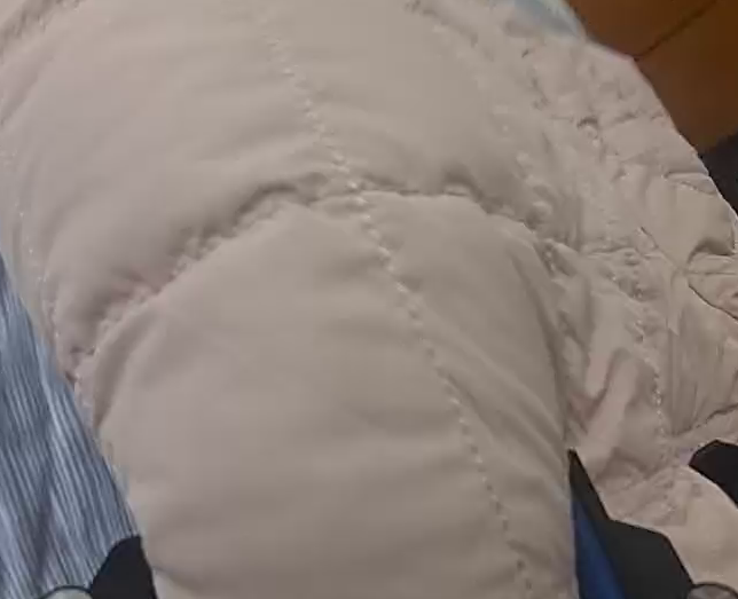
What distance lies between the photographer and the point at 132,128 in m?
0.102

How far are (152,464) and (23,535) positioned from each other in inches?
2.07

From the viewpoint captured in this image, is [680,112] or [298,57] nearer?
[298,57]

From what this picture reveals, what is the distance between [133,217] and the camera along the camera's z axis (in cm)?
9.6

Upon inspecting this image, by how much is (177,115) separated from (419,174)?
1.51 inches

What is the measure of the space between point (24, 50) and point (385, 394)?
9.4 cm

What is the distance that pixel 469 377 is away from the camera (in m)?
0.092

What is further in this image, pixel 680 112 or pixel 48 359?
pixel 680 112

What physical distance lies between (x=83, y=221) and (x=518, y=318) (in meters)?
0.068

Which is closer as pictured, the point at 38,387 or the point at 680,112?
the point at 38,387

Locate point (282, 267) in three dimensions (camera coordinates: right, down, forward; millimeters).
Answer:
(-11, -4, 91)

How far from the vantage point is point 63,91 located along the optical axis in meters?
0.109

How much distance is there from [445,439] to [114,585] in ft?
0.156

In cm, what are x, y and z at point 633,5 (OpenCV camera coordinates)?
(70.0, -79.0, 168.1)

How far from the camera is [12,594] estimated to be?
10.7cm

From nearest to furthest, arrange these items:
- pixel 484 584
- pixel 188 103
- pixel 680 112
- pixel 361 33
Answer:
pixel 484 584
pixel 188 103
pixel 361 33
pixel 680 112

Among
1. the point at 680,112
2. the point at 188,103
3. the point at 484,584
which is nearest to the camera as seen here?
the point at 484,584

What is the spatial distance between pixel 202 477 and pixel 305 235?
0.034 meters

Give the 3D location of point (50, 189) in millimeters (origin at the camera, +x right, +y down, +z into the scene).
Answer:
(-51, -18, 105)

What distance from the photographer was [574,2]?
5.880 feet

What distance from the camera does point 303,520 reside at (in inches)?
3.11

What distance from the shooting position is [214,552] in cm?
7.9

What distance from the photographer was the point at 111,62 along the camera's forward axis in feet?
0.355
